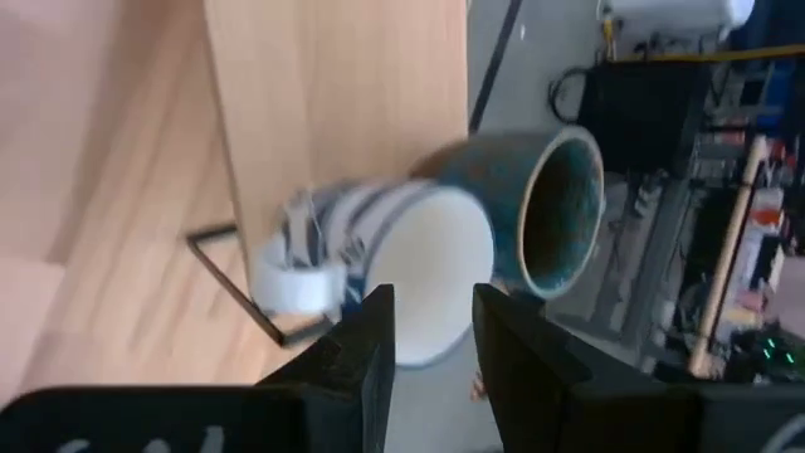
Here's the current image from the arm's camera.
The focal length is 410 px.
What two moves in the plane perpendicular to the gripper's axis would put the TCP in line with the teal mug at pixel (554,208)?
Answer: Right by 9.2 cm and down by 2.6 cm.
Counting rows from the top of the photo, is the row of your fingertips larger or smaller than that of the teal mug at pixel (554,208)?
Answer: Larger.
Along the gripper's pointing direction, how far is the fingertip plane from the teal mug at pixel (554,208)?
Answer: 16.1 cm.
